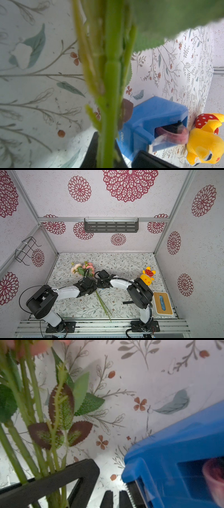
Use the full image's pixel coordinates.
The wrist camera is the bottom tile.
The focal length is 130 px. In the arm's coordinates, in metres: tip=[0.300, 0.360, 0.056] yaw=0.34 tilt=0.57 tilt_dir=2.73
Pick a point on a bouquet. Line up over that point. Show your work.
Bouquet: at (62, 408)
Where the gripper would land: (133, 475)
Offset right in the image ~ -0.046 m
Offset up in the image ~ 0.061 m
Image right, in the arm's axes = (cos(yaw), sin(yaw)) = (cos(0.34), sin(0.34)) = (0.943, 0.333)
Image up, in the arm's axes = (-sin(yaw), cos(yaw)) = (-0.333, 0.943)
Move = offset right * image right + offset up * image up = -0.046 * (0.943, 0.333) + 0.061 * (-0.333, 0.943) = (-0.064, 0.042) m
Goal = tip + move = (0.300, 0.360) + (-0.064, 0.042) = (0.236, 0.402) m
Length of the move = sqrt((-0.064)**2 + 0.042**2) = 0.077 m
Lined up already (within 0.02 m)? 0.077 >= 0.02, so no
